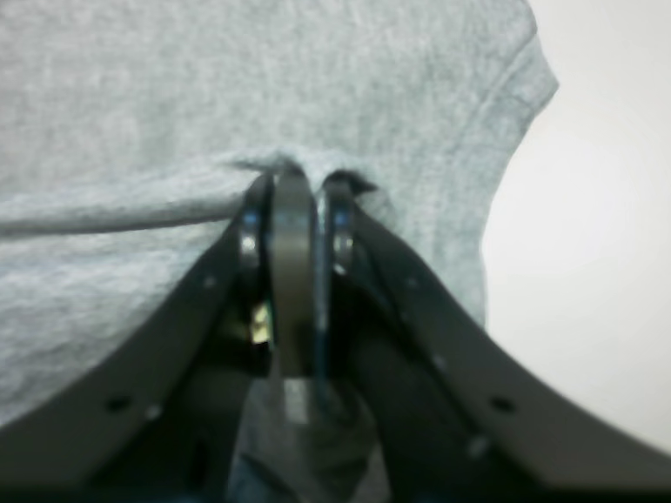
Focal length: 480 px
Operator: Give me the range from the camera to the cloth at (88, 96). Use metres. If it isn't there, say 'can't see it'.
Robot: 0.183
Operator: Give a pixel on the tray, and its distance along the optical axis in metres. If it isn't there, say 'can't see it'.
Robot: can't see it
Operator: Estimate the true distance between the spot at (99, 385) and the spot at (454, 19). Use metres.
Robot: 0.168
Operator: Guess how far the spot at (653, 231) is from the lens. Use metres.
Robot: 0.174
